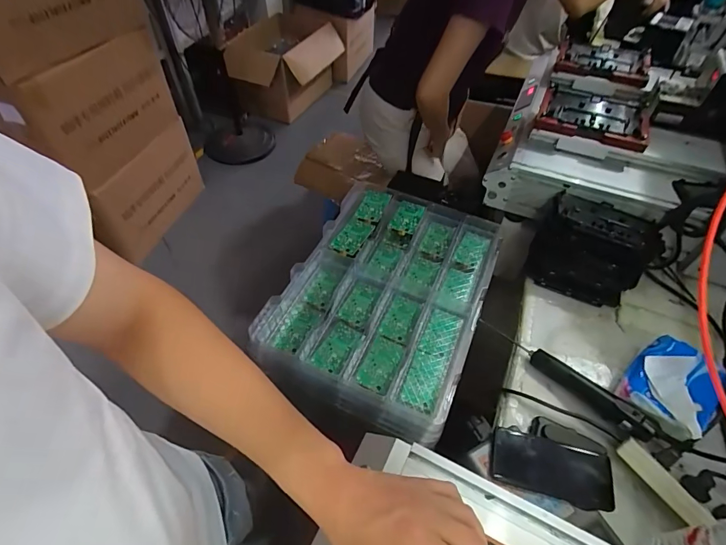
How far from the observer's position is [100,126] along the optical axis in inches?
57.95

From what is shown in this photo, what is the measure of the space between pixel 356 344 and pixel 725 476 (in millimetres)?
575

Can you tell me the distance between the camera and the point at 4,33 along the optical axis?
1.221 meters

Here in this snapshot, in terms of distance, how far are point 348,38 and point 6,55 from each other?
174.0 centimetres

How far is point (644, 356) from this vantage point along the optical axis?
649 millimetres

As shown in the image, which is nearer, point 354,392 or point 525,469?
point 525,469

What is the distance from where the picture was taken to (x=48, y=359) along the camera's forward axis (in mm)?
247

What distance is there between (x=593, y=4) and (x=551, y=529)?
5.185 feet

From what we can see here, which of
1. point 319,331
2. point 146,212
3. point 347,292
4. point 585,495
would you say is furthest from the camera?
point 146,212

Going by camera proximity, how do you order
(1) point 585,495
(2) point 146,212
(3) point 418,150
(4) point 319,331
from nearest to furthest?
(1) point 585,495 → (4) point 319,331 → (3) point 418,150 → (2) point 146,212

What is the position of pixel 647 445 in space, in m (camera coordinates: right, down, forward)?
(0.423, 0.257, 0.593)

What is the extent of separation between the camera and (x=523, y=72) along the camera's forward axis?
1.356 meters

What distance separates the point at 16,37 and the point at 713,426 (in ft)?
6.458

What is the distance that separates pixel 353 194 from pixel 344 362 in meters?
0.403

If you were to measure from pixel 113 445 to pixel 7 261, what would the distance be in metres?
0.148

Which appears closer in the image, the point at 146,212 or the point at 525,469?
the point at 525,469

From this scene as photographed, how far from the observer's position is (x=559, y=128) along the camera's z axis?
2.667 feet

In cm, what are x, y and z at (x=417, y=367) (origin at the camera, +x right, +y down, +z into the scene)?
(9.5, 16.7, 70.2)

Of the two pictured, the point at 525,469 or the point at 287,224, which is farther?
the point at 287,224

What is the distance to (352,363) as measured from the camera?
2.280ft

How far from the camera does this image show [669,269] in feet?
2.653

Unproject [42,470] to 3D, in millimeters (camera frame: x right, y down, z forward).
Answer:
(-177, 109, 220)

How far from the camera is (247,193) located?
2644mm
